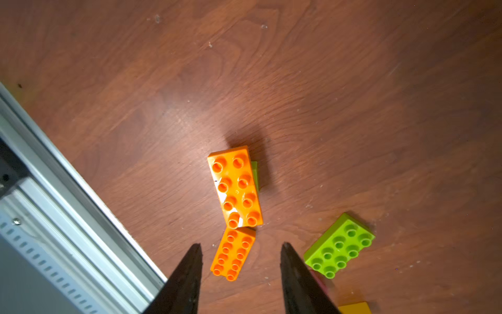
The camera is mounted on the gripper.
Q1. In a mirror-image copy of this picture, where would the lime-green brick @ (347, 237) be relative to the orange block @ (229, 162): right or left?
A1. left

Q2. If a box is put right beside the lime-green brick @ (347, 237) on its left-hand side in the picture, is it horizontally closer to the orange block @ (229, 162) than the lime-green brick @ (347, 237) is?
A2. yes

